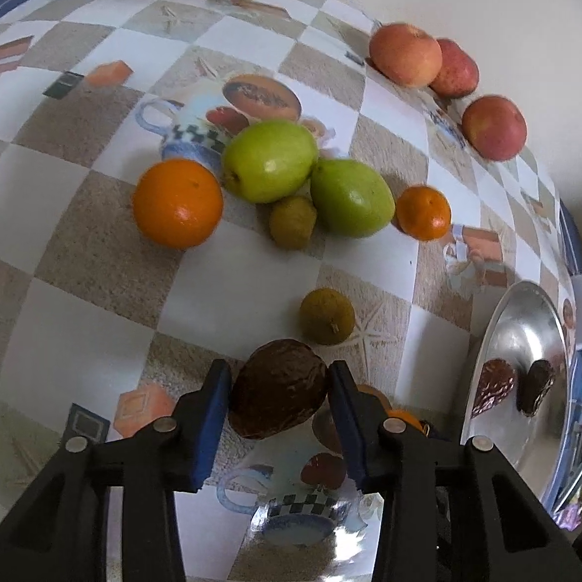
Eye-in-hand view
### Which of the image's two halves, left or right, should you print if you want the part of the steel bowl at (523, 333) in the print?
right

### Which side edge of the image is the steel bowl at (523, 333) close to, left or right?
right

